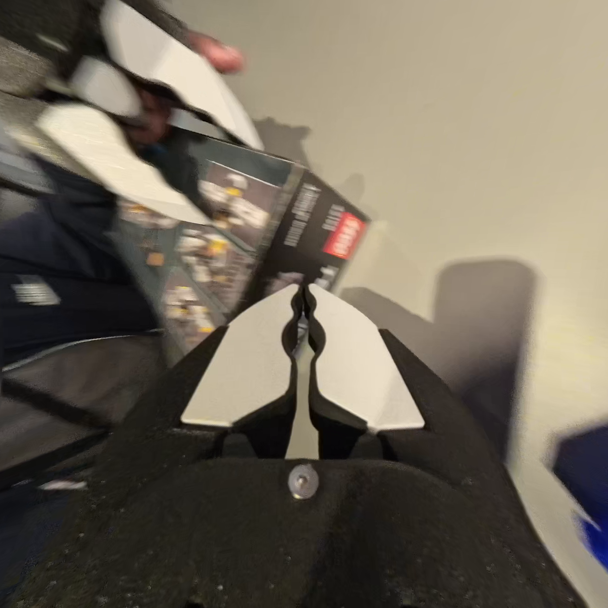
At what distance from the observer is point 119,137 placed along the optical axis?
0.15 m

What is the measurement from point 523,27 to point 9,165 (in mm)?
3628

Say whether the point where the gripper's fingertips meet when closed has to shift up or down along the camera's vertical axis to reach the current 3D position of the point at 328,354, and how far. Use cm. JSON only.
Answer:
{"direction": "down", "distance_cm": 2.5}

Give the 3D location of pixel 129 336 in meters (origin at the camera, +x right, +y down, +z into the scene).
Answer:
(-0.251, 0.047, 0.368)

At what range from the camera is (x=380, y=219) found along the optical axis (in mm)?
194

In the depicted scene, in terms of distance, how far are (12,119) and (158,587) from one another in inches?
8.49

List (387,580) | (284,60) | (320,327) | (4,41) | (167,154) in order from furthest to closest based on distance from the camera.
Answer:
(284,60) > (167,154) > (4,41) > (320,327) > (387,580)

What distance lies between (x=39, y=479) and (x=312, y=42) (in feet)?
1.60

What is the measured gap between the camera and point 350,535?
43 mm

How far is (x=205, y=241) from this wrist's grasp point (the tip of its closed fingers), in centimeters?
8.2

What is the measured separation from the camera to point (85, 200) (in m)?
0.32

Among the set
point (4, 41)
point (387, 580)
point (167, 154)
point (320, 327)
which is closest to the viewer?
point (387, 580)

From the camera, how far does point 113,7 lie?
131 millimetres

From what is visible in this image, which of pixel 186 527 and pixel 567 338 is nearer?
pixel 186 527

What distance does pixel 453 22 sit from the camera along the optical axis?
17.1 cm

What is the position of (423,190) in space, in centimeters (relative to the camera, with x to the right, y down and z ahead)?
(8.2, -7.8, 17.6)

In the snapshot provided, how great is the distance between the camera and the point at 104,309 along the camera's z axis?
363 mm

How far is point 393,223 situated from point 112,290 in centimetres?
41.0

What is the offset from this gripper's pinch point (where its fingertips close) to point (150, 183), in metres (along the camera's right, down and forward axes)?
(-0.092, -0.065, 0.010)

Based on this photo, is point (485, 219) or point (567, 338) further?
point (485, 219)

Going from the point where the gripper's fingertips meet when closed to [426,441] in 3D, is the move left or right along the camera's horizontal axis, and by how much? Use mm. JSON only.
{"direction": "right", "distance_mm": 30}

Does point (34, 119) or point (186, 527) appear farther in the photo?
point (34, 119)

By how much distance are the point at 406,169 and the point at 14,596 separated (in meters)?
0.43

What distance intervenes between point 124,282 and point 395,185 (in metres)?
0.43

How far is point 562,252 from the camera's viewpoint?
13.1cm

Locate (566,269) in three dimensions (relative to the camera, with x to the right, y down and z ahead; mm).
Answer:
(133, -17, 130)

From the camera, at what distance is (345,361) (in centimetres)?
8.3
